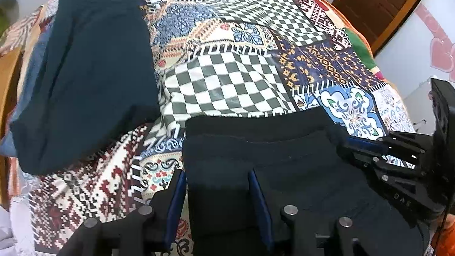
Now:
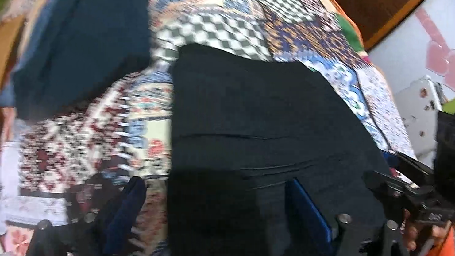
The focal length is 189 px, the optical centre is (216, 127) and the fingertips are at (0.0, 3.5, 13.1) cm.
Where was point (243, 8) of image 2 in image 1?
[253, 38]
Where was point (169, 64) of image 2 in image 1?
[179, 126]
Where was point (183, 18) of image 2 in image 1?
[190, 59]
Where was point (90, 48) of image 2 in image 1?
[90, 95]
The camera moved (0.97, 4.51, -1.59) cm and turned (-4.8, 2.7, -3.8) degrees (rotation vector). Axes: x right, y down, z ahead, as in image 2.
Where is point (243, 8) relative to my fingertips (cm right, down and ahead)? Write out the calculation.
Same point in image 1: (253, 38)
Lens distortion: too large to triangulate
Depth ≈ 25.5 cm
Right of the camera ≈ 4.3 cm
Down from the camera ≈ -18.9 cm
Offset = (right, down, depth) − fingertips = (4.3, -18.9, 25.5) − (0.0, 3.5, 13.1) = (4.3, -22.4, 12.4) cm
Would closing now pinch that exact spot? no
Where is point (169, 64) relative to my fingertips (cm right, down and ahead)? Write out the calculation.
Same point in image 1: (179, 126)
Lens distortion: too large to triangulate
Depth ≈ 18.2 cm
Right of the camera ≈ -4.8 cm
Down from the camera ≈ -6.4 cm
Offset = (right, down, depth) − fingertips = (-4.8, -6.4, 18.2) − (0.0, 3.5, 13.1) = (-4.8, -9.9, 5.1) cm
Would closing now pinch that exact spot? no
